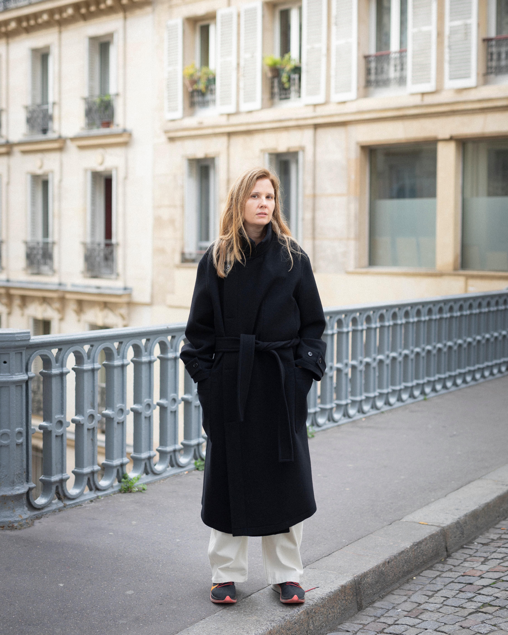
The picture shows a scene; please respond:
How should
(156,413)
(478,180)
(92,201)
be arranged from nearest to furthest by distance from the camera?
1. (156,413)
2. (478,180)
3. (92,201)

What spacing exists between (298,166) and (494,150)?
4378mm

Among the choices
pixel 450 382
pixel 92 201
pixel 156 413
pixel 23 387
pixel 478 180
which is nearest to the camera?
pixel 23 387

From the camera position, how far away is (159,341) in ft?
19.1

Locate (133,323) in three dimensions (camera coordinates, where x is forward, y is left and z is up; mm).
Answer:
(20125, 3045, -142)

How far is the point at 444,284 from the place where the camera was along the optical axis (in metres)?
15.3

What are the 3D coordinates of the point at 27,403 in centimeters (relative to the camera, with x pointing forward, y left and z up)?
(474, 135, -51)

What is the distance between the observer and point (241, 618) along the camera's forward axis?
346 cm

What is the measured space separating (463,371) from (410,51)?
7931mm

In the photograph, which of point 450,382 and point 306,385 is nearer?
point 306,385

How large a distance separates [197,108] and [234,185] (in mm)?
16119

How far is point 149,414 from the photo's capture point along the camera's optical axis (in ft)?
18.7

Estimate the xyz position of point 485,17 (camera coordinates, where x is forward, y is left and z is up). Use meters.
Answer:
(14.50, -4.21, 5.45)

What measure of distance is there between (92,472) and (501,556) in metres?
2.61

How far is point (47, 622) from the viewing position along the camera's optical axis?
3375 millimetres

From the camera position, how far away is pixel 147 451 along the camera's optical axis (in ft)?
18.6

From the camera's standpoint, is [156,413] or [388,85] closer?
[156,413]

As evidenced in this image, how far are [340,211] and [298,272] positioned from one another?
43.5 feet

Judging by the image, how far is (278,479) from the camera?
3.50 m

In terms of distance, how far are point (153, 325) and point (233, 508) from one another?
2.55 metres

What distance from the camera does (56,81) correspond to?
2134cm

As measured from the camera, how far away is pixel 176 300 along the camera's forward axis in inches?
751
